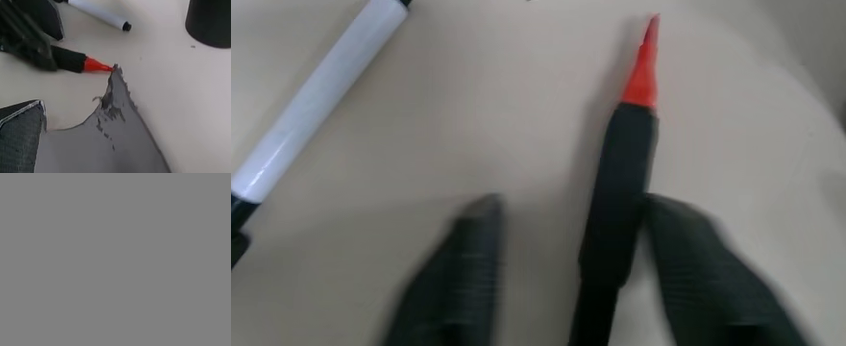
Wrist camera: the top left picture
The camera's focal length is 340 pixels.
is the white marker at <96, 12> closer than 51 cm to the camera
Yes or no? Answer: Yes
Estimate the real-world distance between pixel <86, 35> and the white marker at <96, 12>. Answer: Approx. 3.5 cm
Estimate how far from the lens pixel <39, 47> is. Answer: Approx. 25.3 cm
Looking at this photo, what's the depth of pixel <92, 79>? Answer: Approx. 26.7 cm
